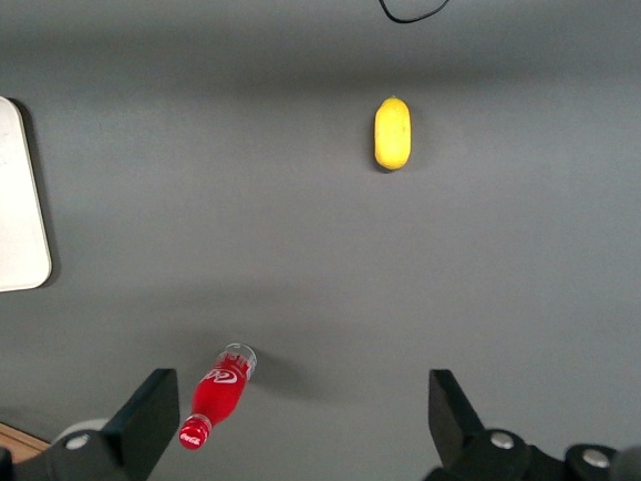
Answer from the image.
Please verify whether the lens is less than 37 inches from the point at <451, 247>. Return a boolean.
true
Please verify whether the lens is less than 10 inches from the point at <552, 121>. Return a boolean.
false
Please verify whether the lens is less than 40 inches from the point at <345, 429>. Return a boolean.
true
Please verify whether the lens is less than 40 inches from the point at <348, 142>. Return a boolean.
true
